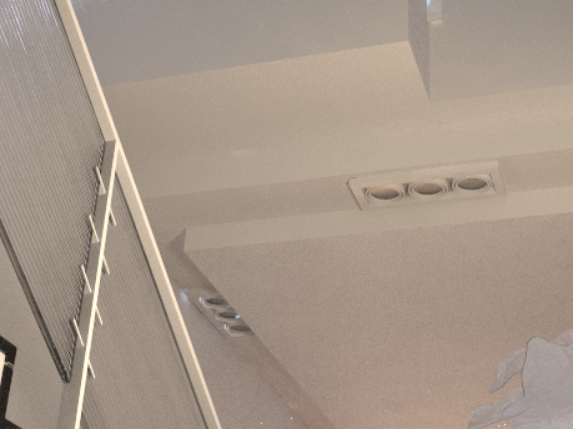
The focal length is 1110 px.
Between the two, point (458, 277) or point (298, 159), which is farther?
point (458, 277)

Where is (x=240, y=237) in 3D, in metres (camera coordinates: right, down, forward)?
(-0.22, 0.11, 5.18)

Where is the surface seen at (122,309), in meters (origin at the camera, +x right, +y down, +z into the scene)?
(-0.45, 0.26, 3.05)

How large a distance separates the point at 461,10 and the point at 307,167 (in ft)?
3.14

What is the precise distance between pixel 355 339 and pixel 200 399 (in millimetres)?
2656

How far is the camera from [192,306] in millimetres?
6079

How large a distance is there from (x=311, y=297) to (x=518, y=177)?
1.38 metres

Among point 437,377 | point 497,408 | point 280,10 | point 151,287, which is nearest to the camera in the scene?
point 497,408

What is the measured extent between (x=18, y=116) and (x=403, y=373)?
4321 millimetres

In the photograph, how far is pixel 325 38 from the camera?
4.38 meters

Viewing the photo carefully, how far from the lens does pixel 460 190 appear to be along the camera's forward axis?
4.80m

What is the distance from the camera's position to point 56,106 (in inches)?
110

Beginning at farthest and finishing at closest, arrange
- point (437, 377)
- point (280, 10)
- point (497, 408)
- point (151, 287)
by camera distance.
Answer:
point (437, 377) → point (280, 10) → point (151, 287) → point (497, 408)

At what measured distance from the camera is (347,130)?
4.83 metres

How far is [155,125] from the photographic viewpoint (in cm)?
487

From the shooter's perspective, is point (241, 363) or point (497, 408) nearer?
point (497, 408)

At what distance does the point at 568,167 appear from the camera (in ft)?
15.3

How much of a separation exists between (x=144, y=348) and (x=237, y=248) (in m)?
2.05

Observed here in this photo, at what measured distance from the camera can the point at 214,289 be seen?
19.3 feet

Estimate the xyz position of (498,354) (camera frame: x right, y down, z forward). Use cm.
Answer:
(119, 79, 622)

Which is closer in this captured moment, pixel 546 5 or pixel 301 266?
pixel 546 5

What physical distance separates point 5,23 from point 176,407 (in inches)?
51.5

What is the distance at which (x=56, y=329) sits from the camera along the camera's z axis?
269 cm
